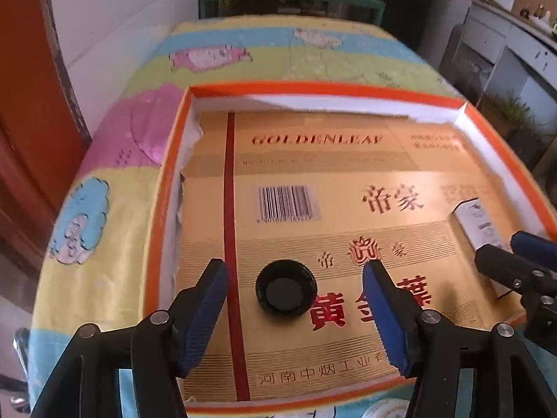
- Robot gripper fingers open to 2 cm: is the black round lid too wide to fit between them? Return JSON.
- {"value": true}
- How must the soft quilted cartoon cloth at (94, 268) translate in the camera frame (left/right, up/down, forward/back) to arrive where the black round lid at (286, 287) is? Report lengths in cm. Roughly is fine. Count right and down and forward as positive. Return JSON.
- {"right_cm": 12, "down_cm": 0, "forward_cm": 0}
